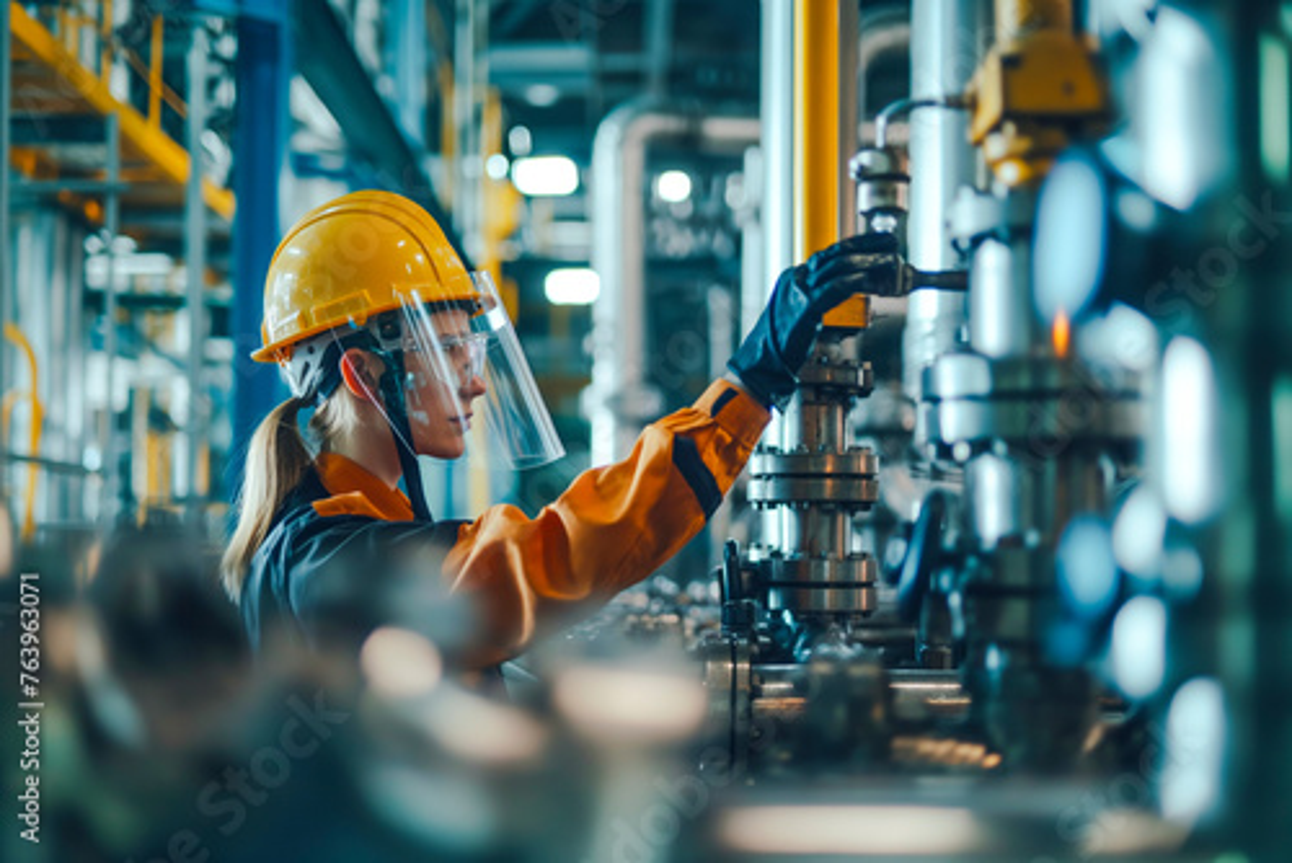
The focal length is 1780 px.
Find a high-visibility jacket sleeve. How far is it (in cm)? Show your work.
Pixel: (605, 523)
Opposite edges: (474, 657), (766, 409)
Span in the image = √((766 - 474)² + (657 - 409)²) = 383 px
True span ≈ 41.5 cm
Depth = focal length · true span / span in the image = 1780 · 41.5 / 383 = 192.9 cm
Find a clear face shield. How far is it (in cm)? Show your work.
Pixel: (468, 378)
Opposite edges: (409, 293), (531, 466)
Span in the image = √((531 - 409)² + (466 - 293)²) = 212 px
True span ≈ 26.8 cm
Depth = focal length · true span / span in the image = 1780 · 26.8 / 212 = 225.0 cm
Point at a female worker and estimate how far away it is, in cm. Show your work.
Pixel: (425, 399)
Opposite edges: (249, 461), (890, 280)
Span in the image = √((890 - 249)² + (461 - 280)²) = 666 px
True span ≈ 81.5 cm
Depth = focal length · true span / span in the image = 1780 · 81.5 / 666 = 217.8 cm
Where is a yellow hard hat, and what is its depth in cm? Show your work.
Pixel: (355, 270)
Opposite edges: (264, 306), (443, 233)
Span in the image = √((443 - 264)² + (306 - 233)²) = 193 px
True span ≈ 25.2 cm
Depth = focal length · true span / span in the image = 1780 · 25.2 / 193 = 232.4 cm
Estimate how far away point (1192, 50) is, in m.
1.445
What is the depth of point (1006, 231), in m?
1.730
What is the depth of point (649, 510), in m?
1.924
